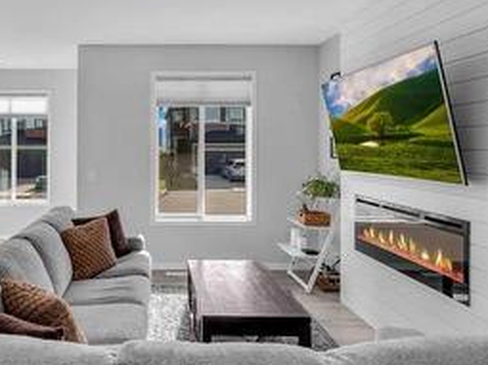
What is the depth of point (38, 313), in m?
2.055
